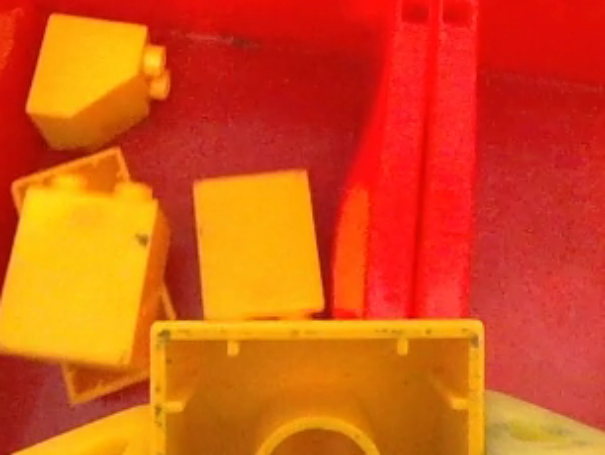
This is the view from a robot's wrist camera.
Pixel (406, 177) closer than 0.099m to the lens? no
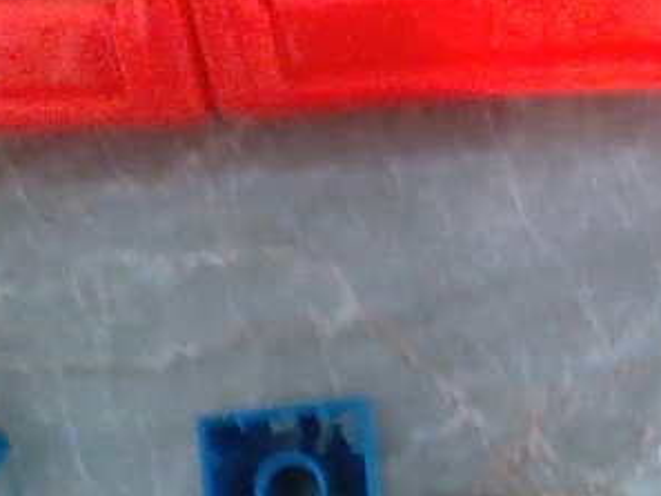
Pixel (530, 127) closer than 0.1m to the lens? no
